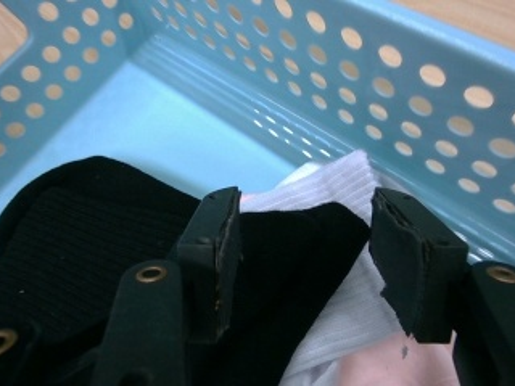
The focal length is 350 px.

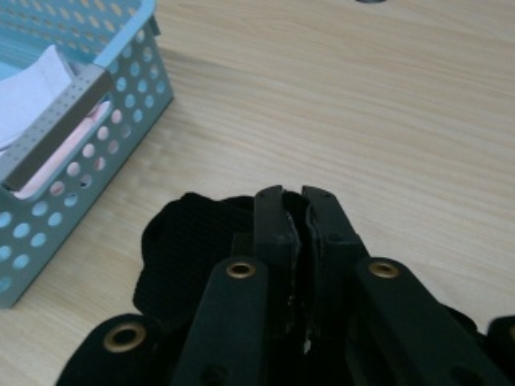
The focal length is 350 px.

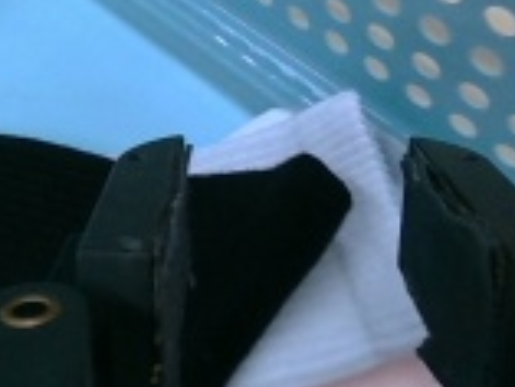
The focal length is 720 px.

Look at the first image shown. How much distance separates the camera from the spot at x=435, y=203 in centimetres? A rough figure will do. 16
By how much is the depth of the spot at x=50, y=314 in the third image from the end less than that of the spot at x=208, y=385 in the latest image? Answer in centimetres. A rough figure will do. 3
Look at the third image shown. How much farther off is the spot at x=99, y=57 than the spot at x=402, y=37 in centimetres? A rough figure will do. 6
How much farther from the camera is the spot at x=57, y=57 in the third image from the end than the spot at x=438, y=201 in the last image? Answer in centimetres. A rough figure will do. 11
